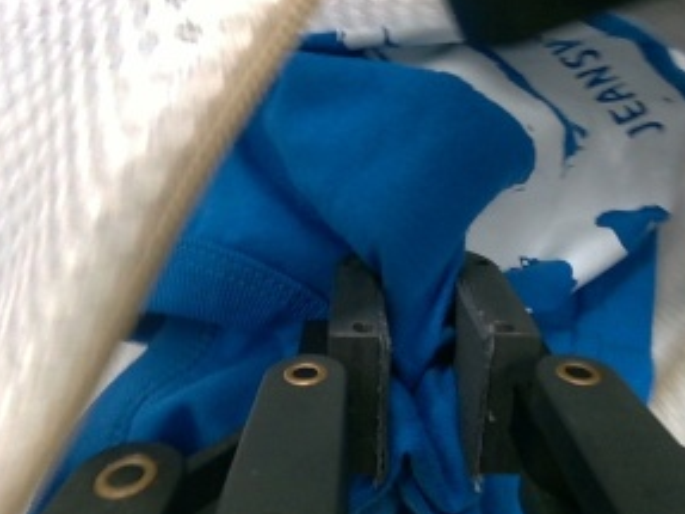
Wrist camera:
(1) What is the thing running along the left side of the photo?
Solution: It is white mesh material with a tan edge.
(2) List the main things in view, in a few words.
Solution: blue garment with white print, white mesh material, black gripper
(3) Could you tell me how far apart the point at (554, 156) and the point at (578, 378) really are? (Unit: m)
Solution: 0.097m
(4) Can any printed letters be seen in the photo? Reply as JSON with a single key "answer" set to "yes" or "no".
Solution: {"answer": "yes"}
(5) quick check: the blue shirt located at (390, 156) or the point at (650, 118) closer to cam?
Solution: The blue shirt located at (390, 156)
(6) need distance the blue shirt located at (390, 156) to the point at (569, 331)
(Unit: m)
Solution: 0.059m
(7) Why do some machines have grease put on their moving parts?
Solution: Grease reduces friction and wear where the parts rub together.
